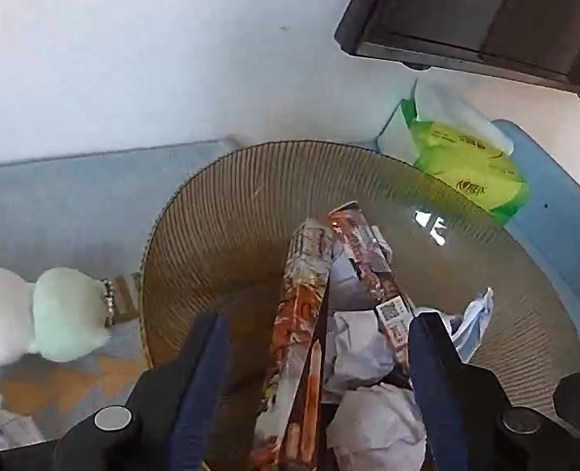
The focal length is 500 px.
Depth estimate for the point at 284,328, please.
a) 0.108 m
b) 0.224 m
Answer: b)
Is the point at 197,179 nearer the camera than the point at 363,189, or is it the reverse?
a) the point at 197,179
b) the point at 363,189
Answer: a)
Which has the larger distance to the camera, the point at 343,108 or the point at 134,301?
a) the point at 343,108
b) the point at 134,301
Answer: a)
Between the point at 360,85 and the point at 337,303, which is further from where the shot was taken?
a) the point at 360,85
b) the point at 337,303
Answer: a)
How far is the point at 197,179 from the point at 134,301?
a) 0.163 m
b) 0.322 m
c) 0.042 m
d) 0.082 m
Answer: d)
